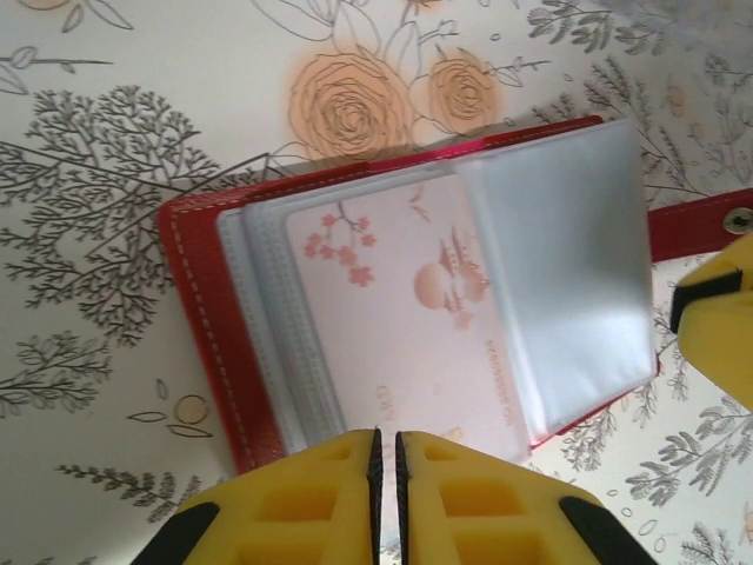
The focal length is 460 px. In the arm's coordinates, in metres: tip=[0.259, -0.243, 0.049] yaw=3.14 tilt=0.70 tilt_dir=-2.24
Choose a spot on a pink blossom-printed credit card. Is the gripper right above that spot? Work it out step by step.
Pink blossom-printed credit card: pixel (400, 319)
Spot straight below the gripper: (344, 427)
Gap right in the image ≈ 0.016 m
Gap up in the image ≈ 0.027 m
Image right, in the arm's axes = (cos(yaw), sin(yaw)) = (cos(3.14), sin(3.14)) = (-1.000, 0.002)
Image up, in the arm's axes = (-sin(yaw), cos(yaw)) = (-0.002, -1.000)
Move = gap right × image right + gap up × image up = 0.016 × (-1.000, 0.002) + 0.027 × (-0.002, -1.000) = (-0.016, -0.027) m
New position = tip + move = (0.259, -0.243) + (-0.016, -0.027) = (0.243, -0.270) m
Distance to move = √((-0.016)² + (-0.027)²) = 0.031 m
Lined up (within 0.02 m)? 0.031 ≥ 0.02, so no
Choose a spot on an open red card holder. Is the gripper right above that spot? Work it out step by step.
Open red card holder: pixel (194, 296)
Spot straight below the gripper: (344, 427)
Gap right in the image ≈ -0.035 m
Gap up in the image ≈ 0.033 m
Image right, in the arm's axes = (cos(yaw), sin(yaw)) = (cos(3.14), sin(3.14)) = (-1.000, 0.002)
Image up, in the arm's axes = (-sin(yaw), cos(yaw)) = (-0.002, -1.000)
Move = gap right × image right + gap up × image up = -0.035 × (-1.000, 0.002) + 0.033 × (-0.002, -1.000) = (0.035, -0.033) m
New position = tip + move = (0.259, -0.243) + (0.035, -0.033) = (0.294, -0.276) m
Distance to move = √(0.035² + (-0.033)²) = 0.048 m
Lined up (within 0.02 m)? 0.048 ≥ 0.02, so no
